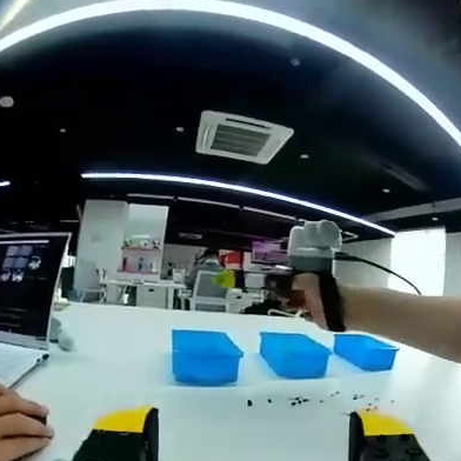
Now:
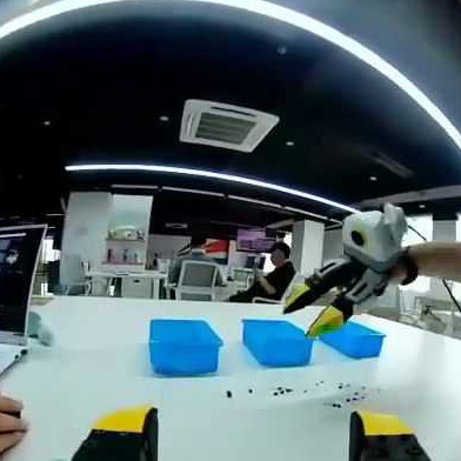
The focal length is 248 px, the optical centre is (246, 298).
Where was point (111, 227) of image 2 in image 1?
[126, 236]
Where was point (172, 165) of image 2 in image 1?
[187, 175]
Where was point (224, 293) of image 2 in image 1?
[238, 304]
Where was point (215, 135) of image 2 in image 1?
[231, 147]
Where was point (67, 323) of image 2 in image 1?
[87, 330]
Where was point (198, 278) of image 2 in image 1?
[212, 288]
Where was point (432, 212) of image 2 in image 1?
[444, 224]
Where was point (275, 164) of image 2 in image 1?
[290, 176]
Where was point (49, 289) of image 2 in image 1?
[63, 295]
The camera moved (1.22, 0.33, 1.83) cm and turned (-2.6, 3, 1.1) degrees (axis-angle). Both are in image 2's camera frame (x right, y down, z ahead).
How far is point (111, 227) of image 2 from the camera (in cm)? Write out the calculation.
Match in image 1: (126, 236)
Lens distortion: too large to triangulate
Depth by eye ≈ 356.3 cm
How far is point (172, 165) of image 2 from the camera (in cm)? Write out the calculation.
Match in image 1: (187, 175)
Lens distortion: too large to triangulate
Depth by eye ≈ 332.9 cm
